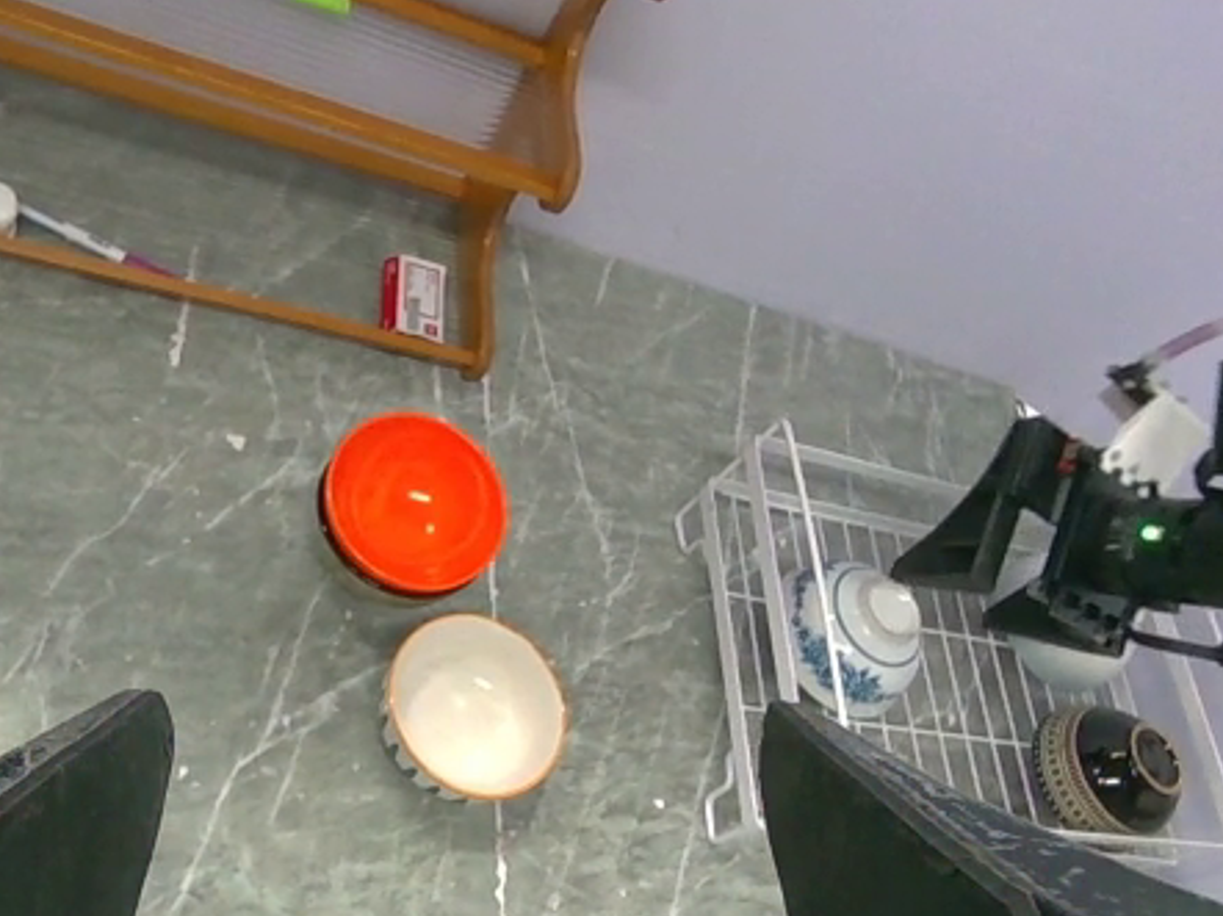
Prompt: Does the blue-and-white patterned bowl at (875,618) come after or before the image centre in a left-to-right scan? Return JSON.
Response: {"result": "after"}

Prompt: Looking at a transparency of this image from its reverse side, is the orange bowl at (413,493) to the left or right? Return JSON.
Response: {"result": "right"}

